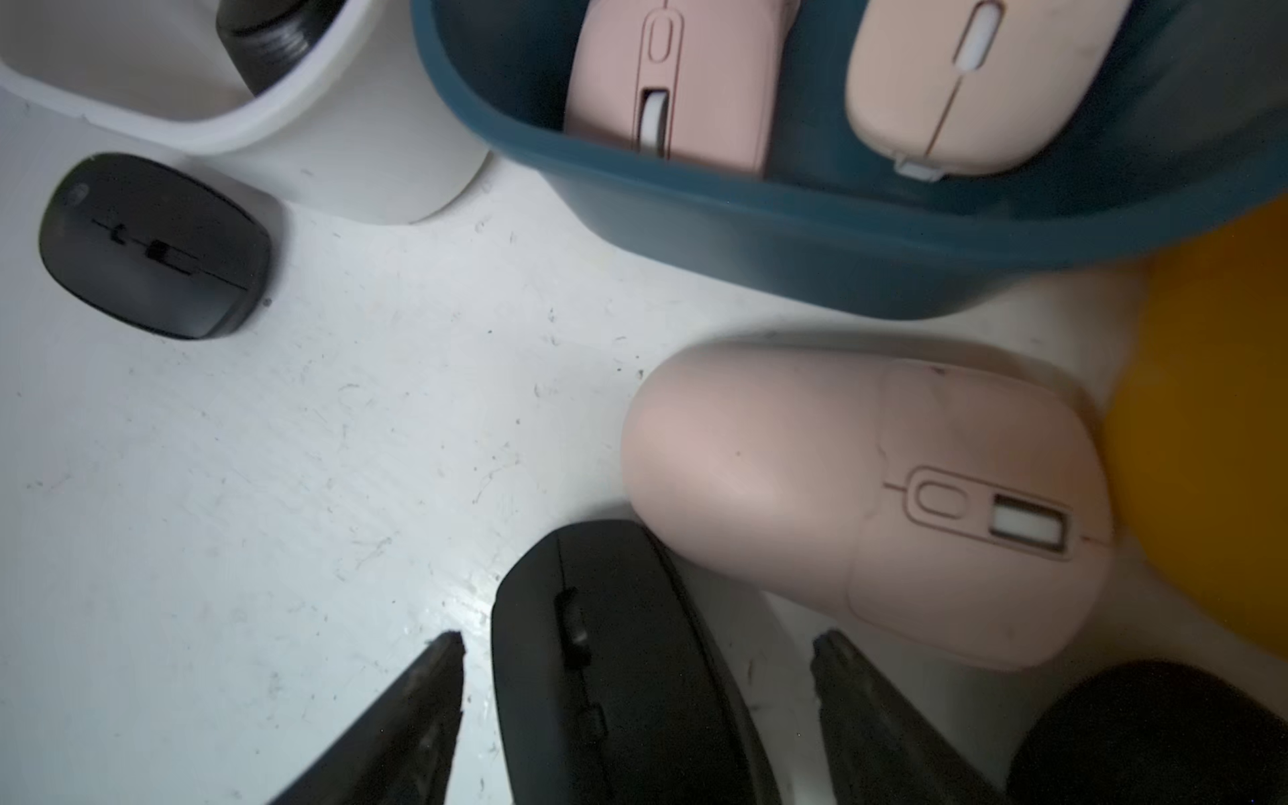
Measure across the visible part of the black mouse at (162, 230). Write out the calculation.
Actual size ≈ 5.6 cm
Edges: (123, 320), (187, 176)
Apparent size = √((187 − 123)² + (320 − 176)²) = 158 px
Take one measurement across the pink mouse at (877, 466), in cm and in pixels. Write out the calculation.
Actual size ≈ 5.3 cm
Edges: (826, 611), (915, 361)
Apparent size = √((915 − 826)² + (611 − 361)²) = 265 px
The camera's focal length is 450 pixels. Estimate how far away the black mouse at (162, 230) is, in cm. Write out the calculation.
Depth = focal length × actual size ÷ apparent size = 450 × 5.6 ÷ 158 = 15.9 cm
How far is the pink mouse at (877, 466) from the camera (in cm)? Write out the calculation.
Depth = focal length × actual size ÷ apparent size = 450 × 5.3 ÷ 265 = 9.0 cm
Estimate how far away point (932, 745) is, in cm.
6.5
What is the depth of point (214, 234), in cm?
16.8
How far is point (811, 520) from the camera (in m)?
0.091
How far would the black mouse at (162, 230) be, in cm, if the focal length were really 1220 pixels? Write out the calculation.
Depth = focal length × actual size ÷ apparent size = 1220 × 5.6 ÷ 158 = 43.2 cm
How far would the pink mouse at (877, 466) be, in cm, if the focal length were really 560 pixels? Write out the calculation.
Depth = focal length × actual size ÷ apparent size = 560 × 5.3 ÷ 265 = 11.2 cm
